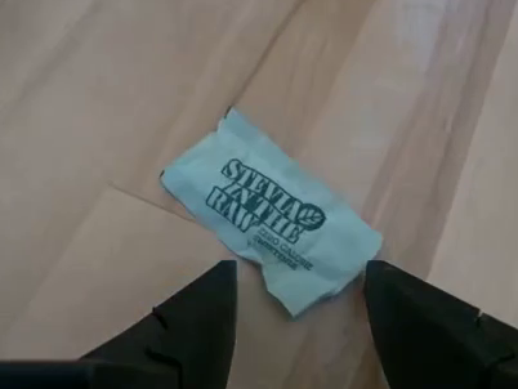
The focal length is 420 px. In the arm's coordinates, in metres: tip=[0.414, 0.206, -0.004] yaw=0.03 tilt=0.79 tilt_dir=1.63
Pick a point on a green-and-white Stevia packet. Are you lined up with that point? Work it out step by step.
Green-and-white Stevia packet: at (271, 229)
Where the gripper would land if lowered straight down: (299, 275)
Offset right in the picture ≈ -0.008 m
Offset up in the picture ≈ 0.013 m
Picture right, in the arm's axes = (cos(yaw), sin(yaw)) = (cos(0.03), sin(0.03)) = (1.000, 0.030)
Picture up, in the arm's axes = (-sin(yaw), cos(yaw)) = (-0.030, 1.000)
Move = offset right × picture right + offset up × picture up = -0.008 × (1.000, 0.030) + 0.013 × (-0.030, 1.000) = (-0.008, 0.013) m
Goal = tip + move = (0.414, 0.206) + (-0.008, 0.013) = (0.406, 0.219) m
Distance to move = √((-0.008)² + 0.013²) = 0.015 m
Lined up (within 0.02 m)? 0.015 < 0.02, so yes
